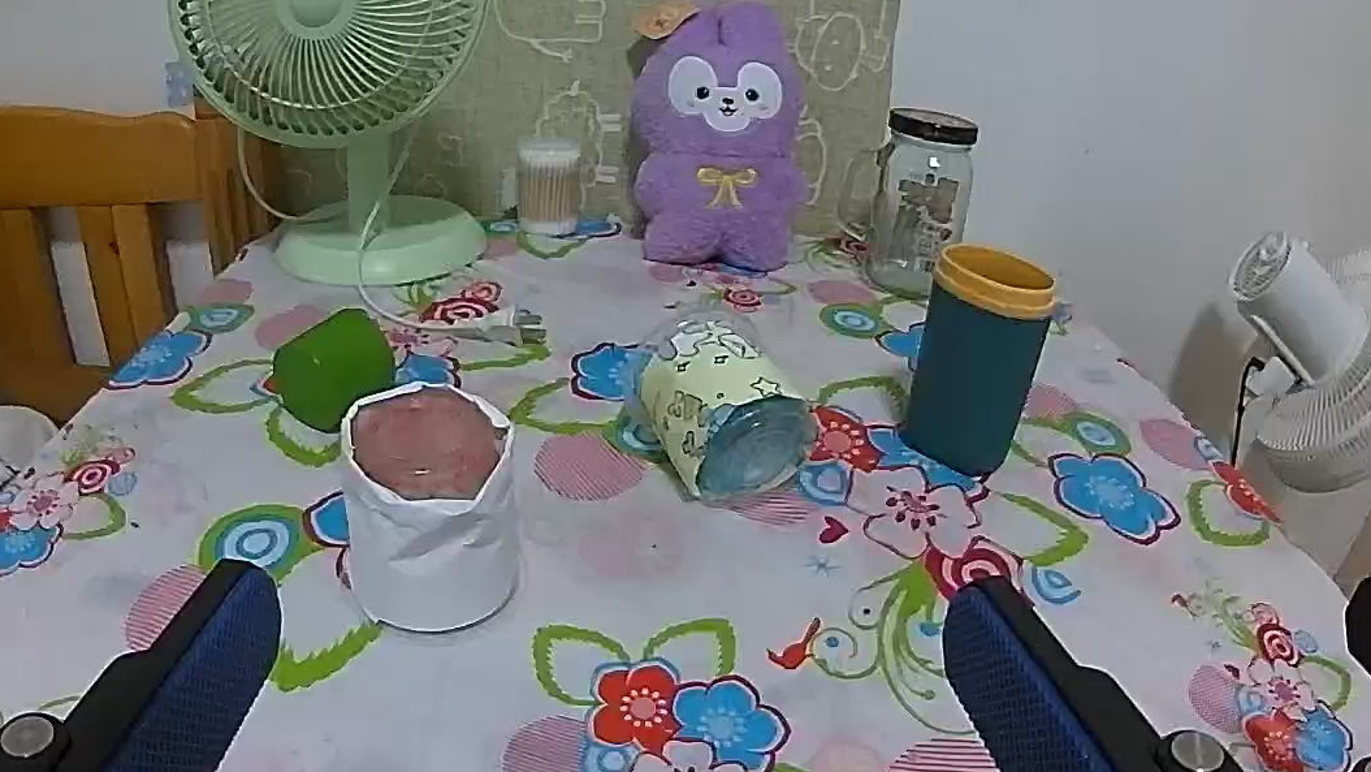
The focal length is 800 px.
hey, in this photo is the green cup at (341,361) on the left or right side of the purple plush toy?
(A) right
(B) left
B
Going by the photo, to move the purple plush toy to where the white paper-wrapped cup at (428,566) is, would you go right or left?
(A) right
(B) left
B
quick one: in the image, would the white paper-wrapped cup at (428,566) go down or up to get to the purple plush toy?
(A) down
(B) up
B
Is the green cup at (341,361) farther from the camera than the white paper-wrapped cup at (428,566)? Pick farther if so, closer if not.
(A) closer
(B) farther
B
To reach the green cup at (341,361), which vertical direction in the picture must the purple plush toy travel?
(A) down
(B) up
A
